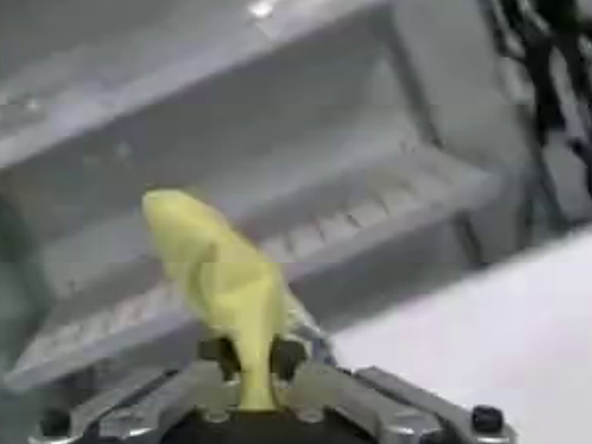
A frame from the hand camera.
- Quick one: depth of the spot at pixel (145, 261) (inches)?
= 55.2
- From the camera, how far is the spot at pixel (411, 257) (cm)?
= 148.0
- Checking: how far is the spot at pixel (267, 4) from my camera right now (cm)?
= 139.9
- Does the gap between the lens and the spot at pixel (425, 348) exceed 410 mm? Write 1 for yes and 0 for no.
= 1
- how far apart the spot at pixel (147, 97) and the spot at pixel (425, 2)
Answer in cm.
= 50.6
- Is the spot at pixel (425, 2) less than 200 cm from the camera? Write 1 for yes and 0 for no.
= 1
